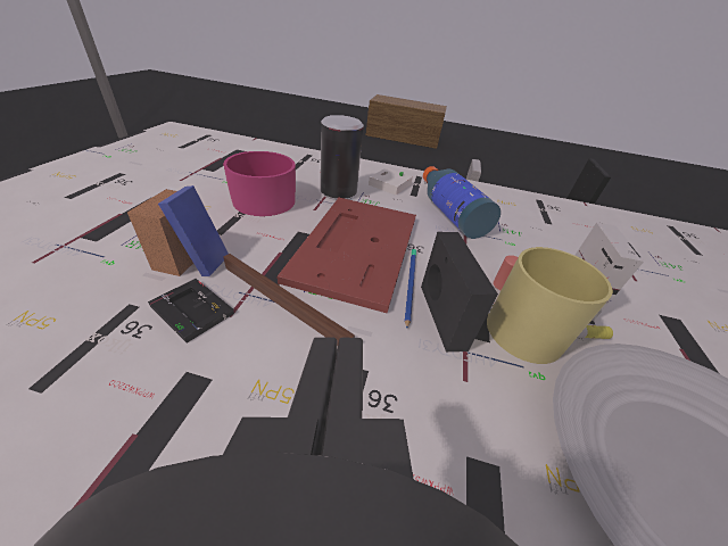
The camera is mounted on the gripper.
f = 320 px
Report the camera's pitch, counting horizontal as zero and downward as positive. Roughly 40 degrees.
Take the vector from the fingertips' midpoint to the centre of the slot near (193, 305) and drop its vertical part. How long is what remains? Roughly 20.9 centimeters.
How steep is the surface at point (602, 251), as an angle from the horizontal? Roughly 90 degrees.
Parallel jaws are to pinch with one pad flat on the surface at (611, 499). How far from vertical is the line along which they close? Roughly 24 degrees.
